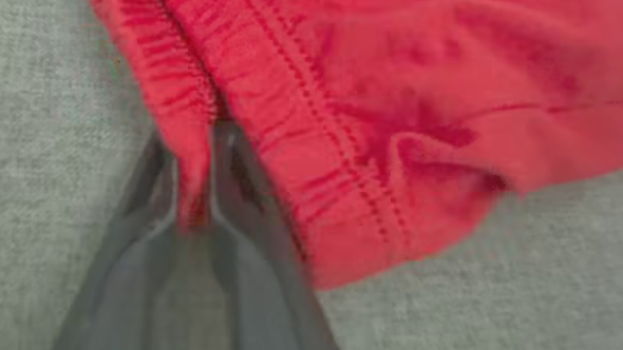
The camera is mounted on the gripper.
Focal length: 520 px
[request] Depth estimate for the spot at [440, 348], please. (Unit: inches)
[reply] 4.3 inches
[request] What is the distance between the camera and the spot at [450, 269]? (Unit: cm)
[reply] 11.7 centimetres
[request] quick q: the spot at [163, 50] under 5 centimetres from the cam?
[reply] no
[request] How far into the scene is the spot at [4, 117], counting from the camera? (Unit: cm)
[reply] 8.6 centimetres
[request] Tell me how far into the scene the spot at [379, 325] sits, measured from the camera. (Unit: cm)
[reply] 10.5 centimetres
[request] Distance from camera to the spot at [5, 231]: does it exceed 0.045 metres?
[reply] yes
